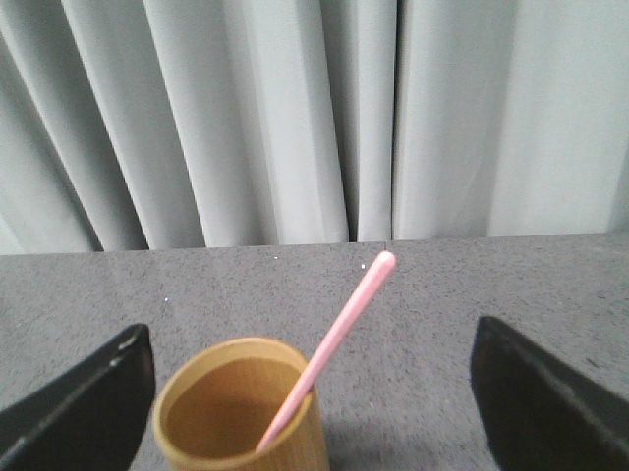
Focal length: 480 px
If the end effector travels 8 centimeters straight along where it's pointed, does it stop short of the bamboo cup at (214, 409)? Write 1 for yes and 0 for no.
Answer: 1
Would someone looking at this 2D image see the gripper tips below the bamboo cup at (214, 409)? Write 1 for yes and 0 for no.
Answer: 0
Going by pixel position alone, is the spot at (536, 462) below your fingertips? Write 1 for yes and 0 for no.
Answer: 1
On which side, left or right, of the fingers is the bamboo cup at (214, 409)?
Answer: Left
